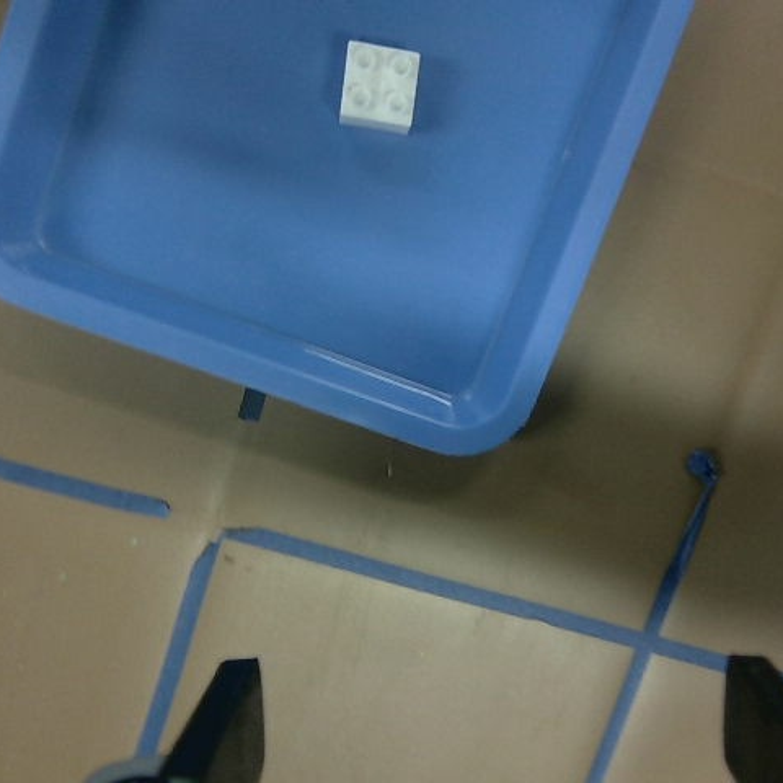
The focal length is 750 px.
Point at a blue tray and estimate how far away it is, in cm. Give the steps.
Pixel: (167, 191)
Edges: (4, 31), (599, 238)
Size in pixels = √((599 - 4)² + (238 - 31)²) = 630 px
True size ≈ 27.3 cm
Depth = focal length × true size / size in pixels = 750 × 27.3 / 630 = 32.5 cm
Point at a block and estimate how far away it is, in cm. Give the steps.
Pixel: (380, 74)
Edges: (342, 82), (415, 92)
Size in pixels = √((415 - 342)² + (92 - 82)²) = 74 px
True size ≈ 3.3 cm
Depth = focal length × true size / size in pixels = 750 × 3.3 / 74 = 33.4 cm
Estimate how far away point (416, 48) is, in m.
0.364
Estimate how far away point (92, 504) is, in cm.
38.4
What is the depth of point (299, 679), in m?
0.413
